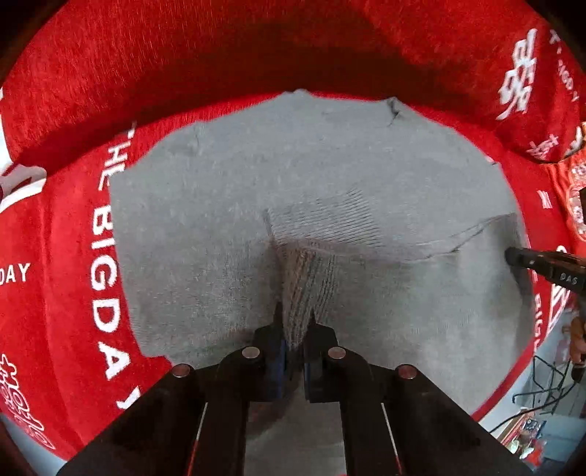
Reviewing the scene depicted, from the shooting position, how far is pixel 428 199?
0.193 m

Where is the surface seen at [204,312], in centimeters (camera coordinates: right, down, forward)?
(-6.3, 4.5, 14.4)

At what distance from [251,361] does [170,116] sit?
10.74 inches

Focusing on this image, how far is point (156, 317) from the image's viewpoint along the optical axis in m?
0.140

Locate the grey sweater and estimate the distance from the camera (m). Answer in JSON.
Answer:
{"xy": [293, 165], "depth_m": 0.187}

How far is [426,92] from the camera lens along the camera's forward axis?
0.241 metres

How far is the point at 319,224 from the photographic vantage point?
6.64 inches

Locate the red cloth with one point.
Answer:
(73,256)

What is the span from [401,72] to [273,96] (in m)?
0.178

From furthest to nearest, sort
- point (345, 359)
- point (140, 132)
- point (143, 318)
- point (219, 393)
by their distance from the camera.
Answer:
point (140, 132)
point (143, 318)
point (345, 359)
point (219, 393)

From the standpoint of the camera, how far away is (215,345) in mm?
136

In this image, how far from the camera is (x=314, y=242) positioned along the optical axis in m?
0.163

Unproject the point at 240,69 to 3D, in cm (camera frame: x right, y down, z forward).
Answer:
(-6.0, -19.6, 18.4)

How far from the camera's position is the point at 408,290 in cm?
16.0

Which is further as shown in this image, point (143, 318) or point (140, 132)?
point (140, 132)

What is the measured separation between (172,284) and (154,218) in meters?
0.059

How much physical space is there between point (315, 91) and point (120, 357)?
14.19 inches

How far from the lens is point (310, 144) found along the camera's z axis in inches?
7.77

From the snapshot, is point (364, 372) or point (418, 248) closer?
point (364, 372)
